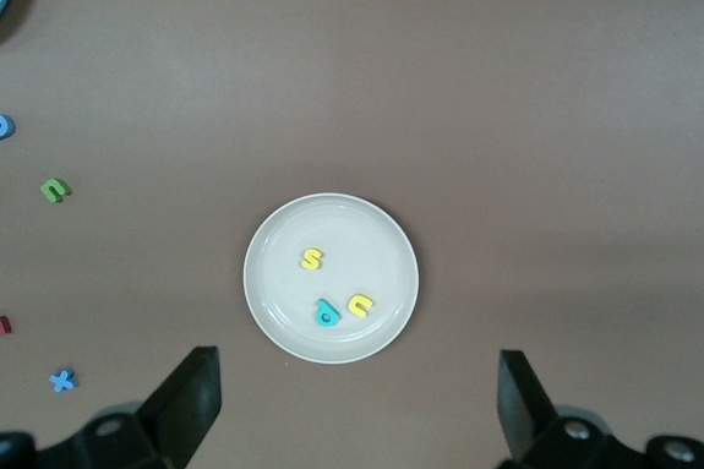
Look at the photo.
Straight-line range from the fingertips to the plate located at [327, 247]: 38.9 cm.
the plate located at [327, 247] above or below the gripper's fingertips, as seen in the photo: Above.
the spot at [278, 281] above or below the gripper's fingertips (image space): Above.
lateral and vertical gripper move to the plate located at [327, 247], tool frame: Left: 6.3 cm; down: 5.4 cm.
